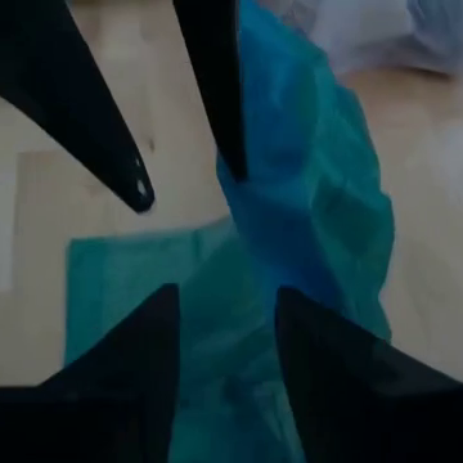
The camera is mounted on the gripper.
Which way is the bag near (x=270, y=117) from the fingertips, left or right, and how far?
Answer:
Right: 0.013 m
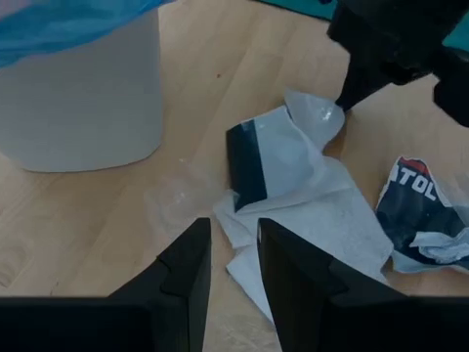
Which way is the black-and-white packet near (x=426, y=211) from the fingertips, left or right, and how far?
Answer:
Right: 0.168 m
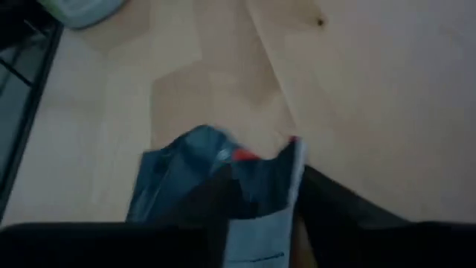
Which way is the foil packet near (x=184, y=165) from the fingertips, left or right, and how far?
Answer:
Left: 0.038 m
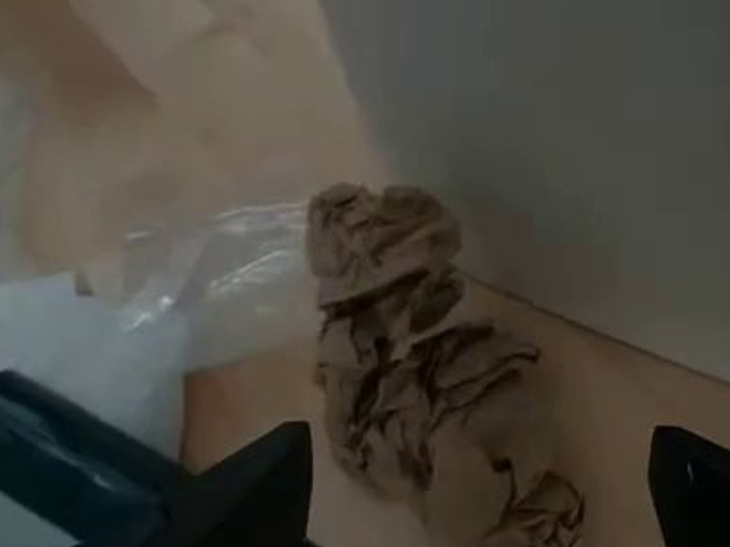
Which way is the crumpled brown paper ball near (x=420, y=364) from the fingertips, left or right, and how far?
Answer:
Left: 0.011 m
